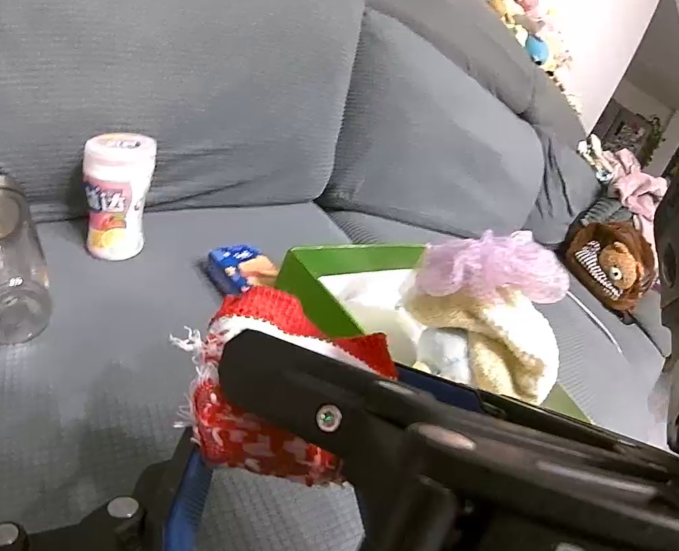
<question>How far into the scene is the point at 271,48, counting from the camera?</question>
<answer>Around 41.8 cm.</answer>
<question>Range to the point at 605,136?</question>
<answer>Close to 360.9 cm.</answer>
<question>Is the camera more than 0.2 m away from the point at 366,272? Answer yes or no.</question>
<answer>yes</answer>
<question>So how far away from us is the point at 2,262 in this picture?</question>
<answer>About 21.6 cm.</answer>
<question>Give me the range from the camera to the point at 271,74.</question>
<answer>The depth is 43.5 cm.</answer>
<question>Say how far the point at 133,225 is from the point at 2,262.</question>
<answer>Straight line: 13.8 cm.</answer>
